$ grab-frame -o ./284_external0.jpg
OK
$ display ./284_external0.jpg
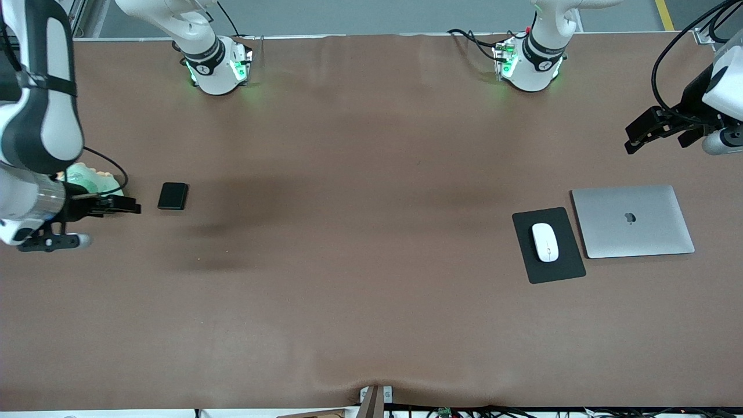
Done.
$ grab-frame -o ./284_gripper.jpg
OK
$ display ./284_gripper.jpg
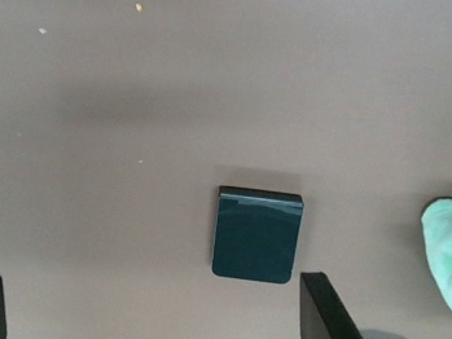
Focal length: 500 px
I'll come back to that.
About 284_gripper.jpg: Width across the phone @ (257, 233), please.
70 mm
